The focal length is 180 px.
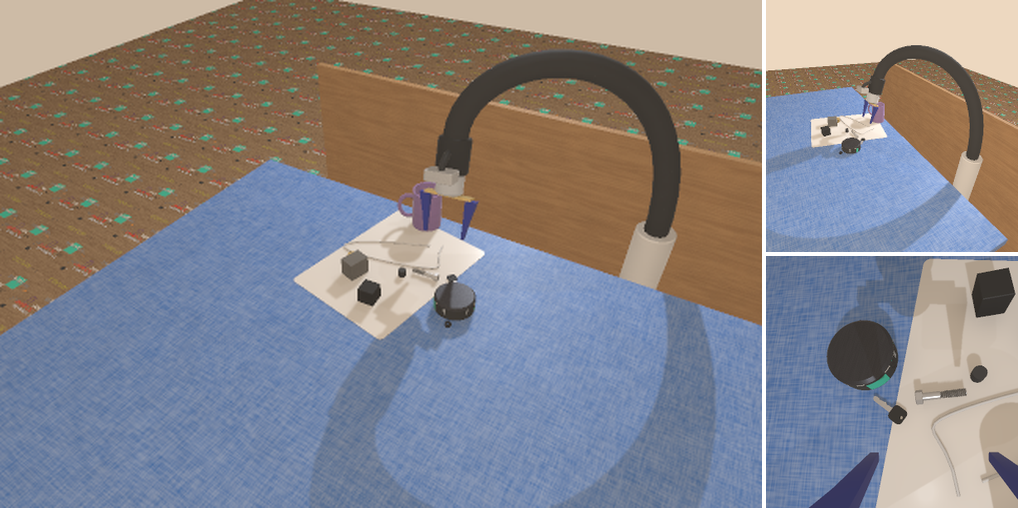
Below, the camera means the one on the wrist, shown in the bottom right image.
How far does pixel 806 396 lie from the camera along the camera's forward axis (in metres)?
0.265

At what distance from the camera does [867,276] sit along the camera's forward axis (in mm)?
294

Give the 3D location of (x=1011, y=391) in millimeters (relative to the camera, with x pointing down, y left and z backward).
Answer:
(12, -144, -196)

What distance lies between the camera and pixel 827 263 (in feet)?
1.051

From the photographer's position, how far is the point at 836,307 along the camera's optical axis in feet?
0.961

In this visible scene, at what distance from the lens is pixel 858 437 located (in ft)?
0.756

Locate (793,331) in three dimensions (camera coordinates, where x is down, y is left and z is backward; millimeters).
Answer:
(-76, 146, -301)

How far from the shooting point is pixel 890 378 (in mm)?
234

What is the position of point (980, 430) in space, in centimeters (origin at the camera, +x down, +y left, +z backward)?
(5.8, -10.5, -19.4)

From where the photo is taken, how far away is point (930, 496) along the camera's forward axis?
19.0 cm

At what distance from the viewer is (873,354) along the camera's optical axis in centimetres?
21.6

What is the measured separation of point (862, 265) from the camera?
0.991 ft
